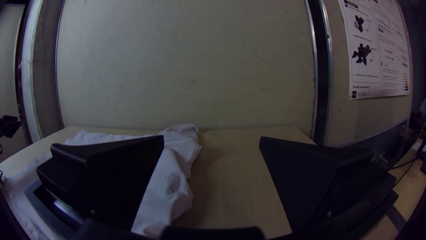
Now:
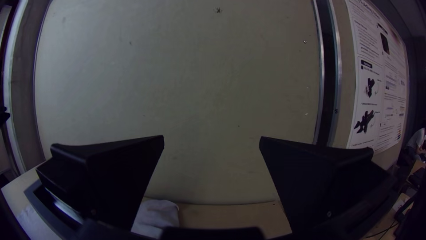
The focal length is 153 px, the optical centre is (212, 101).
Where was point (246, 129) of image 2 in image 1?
[251, 49]
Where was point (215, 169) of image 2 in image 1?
[229, 88]
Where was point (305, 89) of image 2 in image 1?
[294, 18]
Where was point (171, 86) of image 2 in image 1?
[188, 23]
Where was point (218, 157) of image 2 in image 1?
[230, 75]
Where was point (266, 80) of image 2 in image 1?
[260, 12]
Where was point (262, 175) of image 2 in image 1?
[273, 94]
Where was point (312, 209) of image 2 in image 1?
on the gripper
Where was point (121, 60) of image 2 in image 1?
[145, 13]
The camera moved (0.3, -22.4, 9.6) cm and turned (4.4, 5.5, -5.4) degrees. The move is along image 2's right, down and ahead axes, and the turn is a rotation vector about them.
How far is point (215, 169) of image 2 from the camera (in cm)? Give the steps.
Same point in image 1: (229, 88)
Lens distortion: too large to triangulate
Estimated depth ≈ 46.5 cm
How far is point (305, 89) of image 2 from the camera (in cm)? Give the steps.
Same point in image 1: (294, 18)
Lens distortion: too large to triangulate
Estimated depth ≈ 44.1 cm
